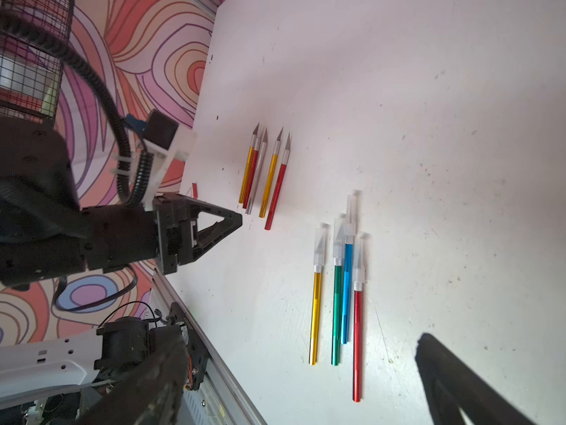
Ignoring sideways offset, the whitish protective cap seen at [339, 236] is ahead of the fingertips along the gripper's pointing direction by 0.17 m.
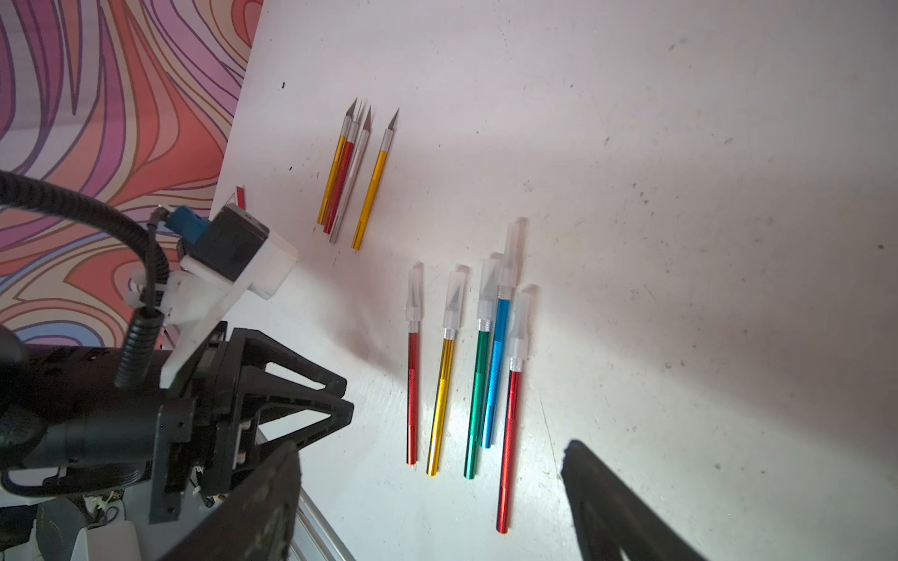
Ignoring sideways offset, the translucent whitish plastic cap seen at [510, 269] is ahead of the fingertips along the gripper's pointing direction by 0.13 m.
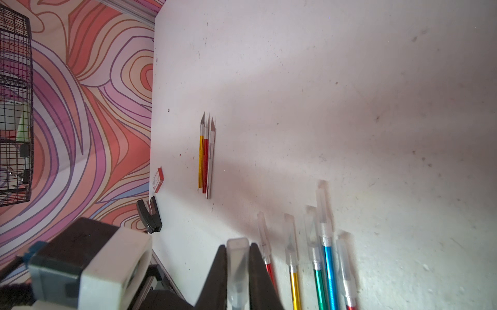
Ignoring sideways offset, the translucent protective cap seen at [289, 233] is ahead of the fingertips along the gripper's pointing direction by 0.08 m.
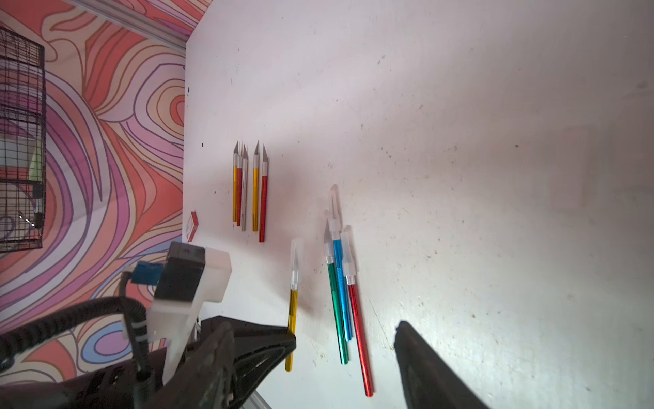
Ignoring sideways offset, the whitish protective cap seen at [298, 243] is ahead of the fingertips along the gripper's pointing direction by 0.18 m.
